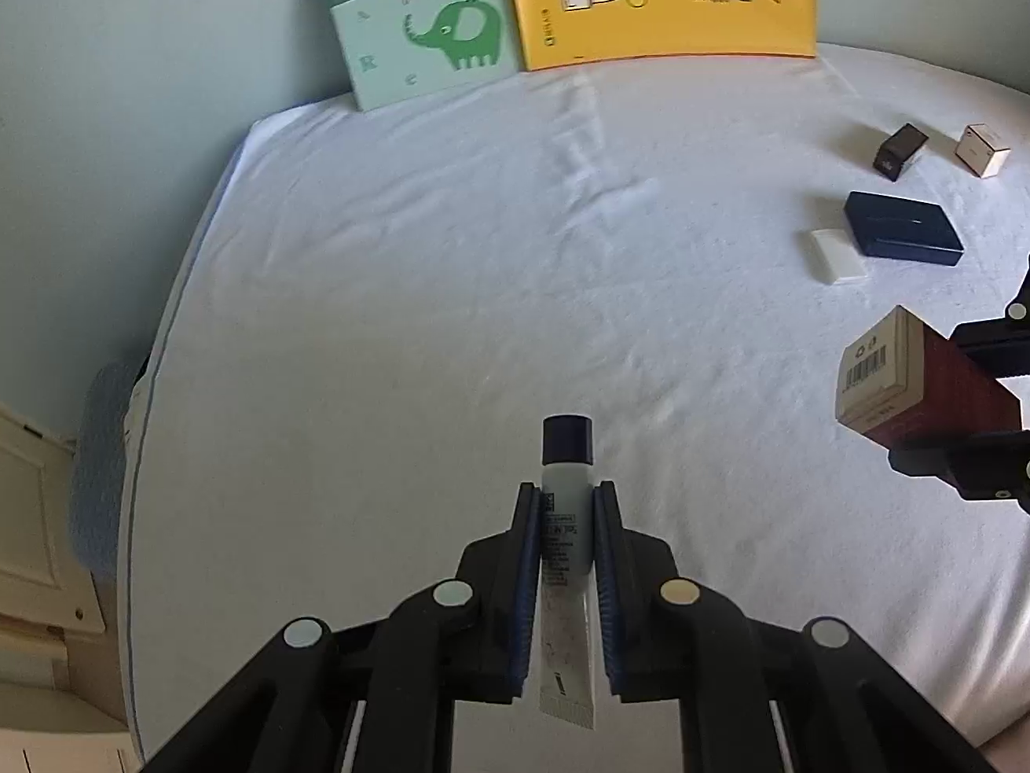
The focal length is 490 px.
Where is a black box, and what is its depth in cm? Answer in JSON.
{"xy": [899, 152], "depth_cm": 28.5}
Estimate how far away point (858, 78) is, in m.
0.368
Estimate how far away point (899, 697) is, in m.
0.046
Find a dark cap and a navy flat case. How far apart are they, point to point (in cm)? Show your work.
Dark cap: at (568, 439), depth: about 11.5 cm
Navy flat case: at (903, 229), depth: about 25.6 cm
Offset across the image: about 25.4 cm
Depth offset = 25.6 - 11.5 = 14.1 cm
Distance = sqrt(offset across the image^2 + depth offset^2) = sqrt(25.4^2 + 14.1^2) = 29.1 cm
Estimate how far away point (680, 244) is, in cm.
28.8
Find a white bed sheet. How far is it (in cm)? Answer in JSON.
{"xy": [487, 276], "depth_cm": 29.2}
